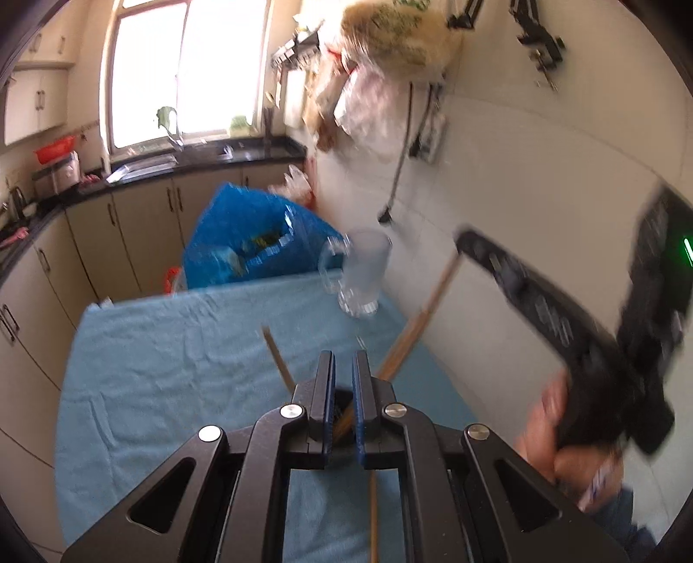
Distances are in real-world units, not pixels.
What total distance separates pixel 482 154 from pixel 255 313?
522mm

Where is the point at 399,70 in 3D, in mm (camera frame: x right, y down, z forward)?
(107, -420, 373)

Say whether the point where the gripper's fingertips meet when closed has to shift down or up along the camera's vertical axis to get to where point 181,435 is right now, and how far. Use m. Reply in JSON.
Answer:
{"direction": "down", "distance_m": 0.169}

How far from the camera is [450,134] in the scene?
44.6cm

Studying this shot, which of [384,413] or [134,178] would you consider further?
[134,178]

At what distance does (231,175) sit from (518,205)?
128.1cm

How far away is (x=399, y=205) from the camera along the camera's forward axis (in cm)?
66.1

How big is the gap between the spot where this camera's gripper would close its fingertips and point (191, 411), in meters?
0.322

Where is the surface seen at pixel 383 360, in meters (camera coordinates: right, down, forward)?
(0.067, 0.121, 0.444)

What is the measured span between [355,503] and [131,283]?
1683mm

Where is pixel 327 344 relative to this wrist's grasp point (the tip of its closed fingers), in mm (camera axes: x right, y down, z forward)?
(-29, 61, 325)

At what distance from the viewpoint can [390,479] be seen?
11.19 inches

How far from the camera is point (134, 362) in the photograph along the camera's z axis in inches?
13.56

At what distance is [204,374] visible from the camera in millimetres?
367

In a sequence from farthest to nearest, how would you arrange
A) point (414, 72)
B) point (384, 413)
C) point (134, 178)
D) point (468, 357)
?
1. point (134, 178)
2. point (468, 357)
3. point (414, 72)
4. point (384, 413)

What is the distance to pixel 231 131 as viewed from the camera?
1488mm

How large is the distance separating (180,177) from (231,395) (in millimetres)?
1206

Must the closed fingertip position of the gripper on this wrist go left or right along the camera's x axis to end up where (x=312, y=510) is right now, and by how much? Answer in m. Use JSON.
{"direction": "left", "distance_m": 0.038}

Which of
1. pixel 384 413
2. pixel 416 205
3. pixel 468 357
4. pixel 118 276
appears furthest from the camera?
pixel 118 276

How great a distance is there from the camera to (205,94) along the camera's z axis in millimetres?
1258

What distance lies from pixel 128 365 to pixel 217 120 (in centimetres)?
177.5

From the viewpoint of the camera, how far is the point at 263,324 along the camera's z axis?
47.0 cm

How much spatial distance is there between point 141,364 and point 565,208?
0.720m

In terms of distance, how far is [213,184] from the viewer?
1.172m

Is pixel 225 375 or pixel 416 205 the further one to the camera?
pixel 416 205

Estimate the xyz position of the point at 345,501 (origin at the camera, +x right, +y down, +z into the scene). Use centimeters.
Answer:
(0.2, 26.4, 25.6)
